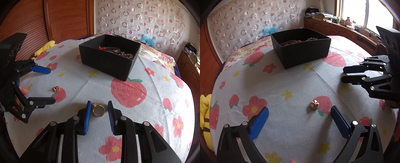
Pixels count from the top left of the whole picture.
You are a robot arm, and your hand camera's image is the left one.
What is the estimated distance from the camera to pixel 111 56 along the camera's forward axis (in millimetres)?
135

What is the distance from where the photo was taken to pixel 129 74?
0.177 meters

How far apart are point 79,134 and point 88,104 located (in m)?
0.049

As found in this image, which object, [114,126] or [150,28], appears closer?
[114,126]

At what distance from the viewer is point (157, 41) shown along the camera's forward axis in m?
1.237

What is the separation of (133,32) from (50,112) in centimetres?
209.8

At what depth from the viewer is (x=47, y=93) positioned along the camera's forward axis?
0.469 feet

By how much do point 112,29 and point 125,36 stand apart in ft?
1.309

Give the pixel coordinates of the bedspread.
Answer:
[162, 125]

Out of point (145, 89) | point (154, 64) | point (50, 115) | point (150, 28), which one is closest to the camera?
point (50, 115)

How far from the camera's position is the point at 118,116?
0.083m

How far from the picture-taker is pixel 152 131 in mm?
52

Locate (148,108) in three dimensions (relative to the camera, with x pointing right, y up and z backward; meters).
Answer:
(0.094, -0.046, -0.120)

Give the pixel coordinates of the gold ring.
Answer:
(98, 110)

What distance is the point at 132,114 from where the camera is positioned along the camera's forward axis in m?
0.116

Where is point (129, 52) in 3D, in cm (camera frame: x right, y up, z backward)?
(9.4, 10.1, -21.5)

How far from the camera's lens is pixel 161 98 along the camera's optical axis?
13.1 centimetres

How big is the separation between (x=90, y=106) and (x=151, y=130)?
0.285ft

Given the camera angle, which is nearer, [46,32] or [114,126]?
[114,126]
